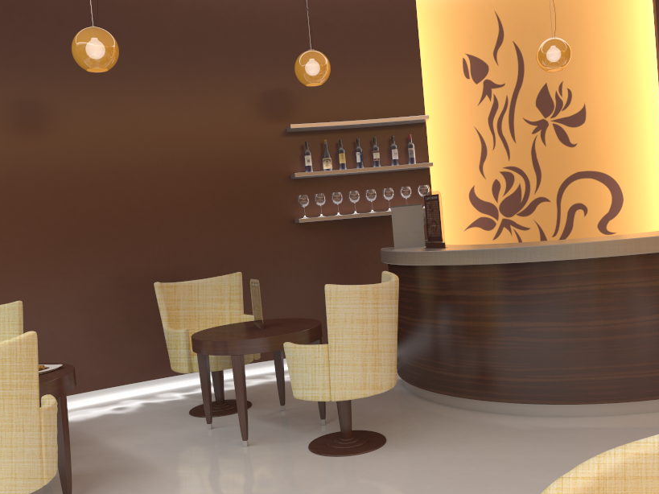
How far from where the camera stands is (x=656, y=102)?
7.22m

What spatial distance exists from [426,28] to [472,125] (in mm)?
1160

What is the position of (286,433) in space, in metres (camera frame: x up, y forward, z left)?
(-1.22, 4.71, 0.28)

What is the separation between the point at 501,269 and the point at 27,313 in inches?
151

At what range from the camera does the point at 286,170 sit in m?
6.79

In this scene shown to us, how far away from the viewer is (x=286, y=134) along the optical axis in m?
6.79

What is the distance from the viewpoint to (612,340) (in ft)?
14.2

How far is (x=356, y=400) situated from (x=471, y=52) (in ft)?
13.5

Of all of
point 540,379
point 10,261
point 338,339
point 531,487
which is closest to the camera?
point 531,487

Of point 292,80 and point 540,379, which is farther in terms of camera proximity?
point 292,80

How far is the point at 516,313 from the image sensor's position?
4513mm

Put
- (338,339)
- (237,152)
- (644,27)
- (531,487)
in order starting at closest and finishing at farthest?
1. (531,487)
2. (338,339)
3. (237,152)
4. (644,27)

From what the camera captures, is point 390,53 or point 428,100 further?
point 428,100

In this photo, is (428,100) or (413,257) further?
(428,100)

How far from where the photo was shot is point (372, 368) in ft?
13.3

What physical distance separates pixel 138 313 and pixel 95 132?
1605 mm

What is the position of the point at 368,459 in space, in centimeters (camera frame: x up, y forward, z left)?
(-120, 405, -22)

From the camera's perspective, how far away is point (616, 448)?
1.06m

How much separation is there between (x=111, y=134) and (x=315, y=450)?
345cm

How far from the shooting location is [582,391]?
4391mm

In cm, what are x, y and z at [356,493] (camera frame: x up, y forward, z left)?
(-123, 356, -13)

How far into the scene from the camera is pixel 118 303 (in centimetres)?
626

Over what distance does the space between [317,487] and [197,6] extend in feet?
15.1
